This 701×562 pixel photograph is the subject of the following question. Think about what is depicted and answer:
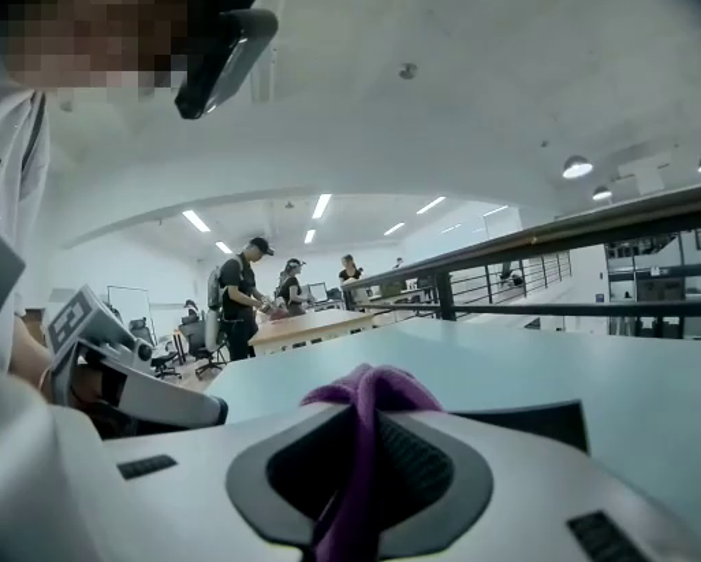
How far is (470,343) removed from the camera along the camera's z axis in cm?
46.6

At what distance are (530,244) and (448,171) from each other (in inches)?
119.13

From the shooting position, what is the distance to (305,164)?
7.424 feet

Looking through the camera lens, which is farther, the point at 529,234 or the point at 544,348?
the point at 529,234

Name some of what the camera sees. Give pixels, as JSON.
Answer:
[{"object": "purple cloth", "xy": [360, 465]}]

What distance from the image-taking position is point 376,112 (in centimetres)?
239.4

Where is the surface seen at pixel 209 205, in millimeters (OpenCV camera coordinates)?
(-1642, -893, 2116)

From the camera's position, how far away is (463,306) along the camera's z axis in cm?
79.1

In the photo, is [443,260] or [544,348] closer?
[544,348]

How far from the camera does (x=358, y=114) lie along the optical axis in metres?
2.348

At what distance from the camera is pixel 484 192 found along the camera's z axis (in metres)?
3.128

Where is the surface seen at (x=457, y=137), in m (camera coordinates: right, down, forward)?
(1.639, -2.305, 2.685)

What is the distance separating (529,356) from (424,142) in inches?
127.77

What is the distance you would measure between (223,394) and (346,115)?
309.0cm

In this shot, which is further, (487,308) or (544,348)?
(487,308)

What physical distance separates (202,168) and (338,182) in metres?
1.579

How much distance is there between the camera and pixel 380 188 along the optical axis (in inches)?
101.55

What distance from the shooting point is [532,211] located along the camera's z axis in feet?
13.287
